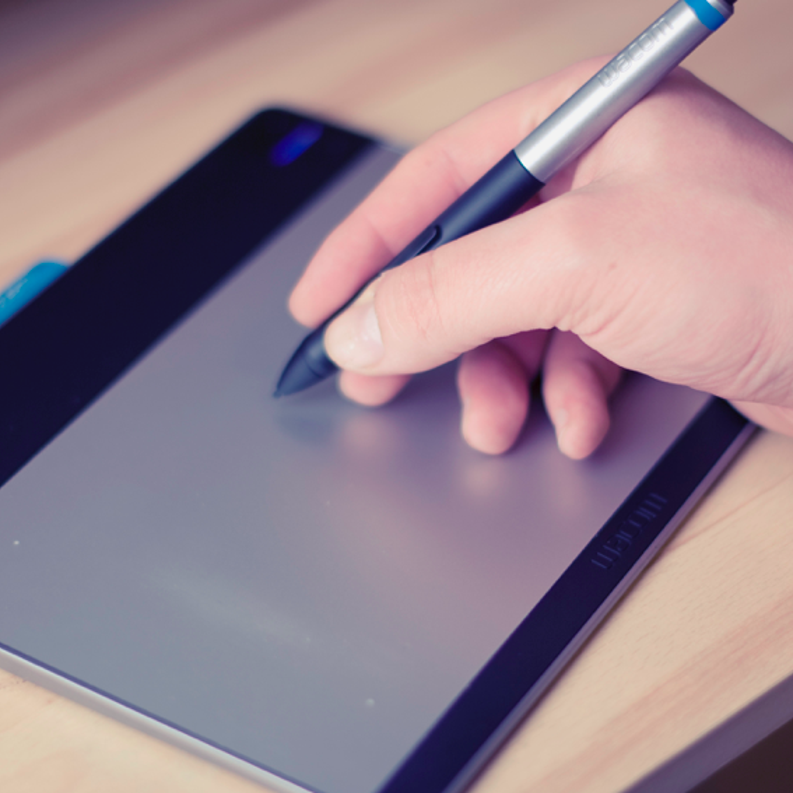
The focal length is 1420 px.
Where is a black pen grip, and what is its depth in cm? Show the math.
Location: (439, 232)
Edges: (274, 392), (523, 165)
Size in the image = √((523 − 274)² + (392 − 165)²) = 337 px
Physical size ≈ 7.3 cm
Depth = focal length × physical size / size in the image = 1420 × 7.3 / 337 = 30.8 cm
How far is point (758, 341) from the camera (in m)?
0.28
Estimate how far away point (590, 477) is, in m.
0.29
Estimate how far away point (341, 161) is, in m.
0.37
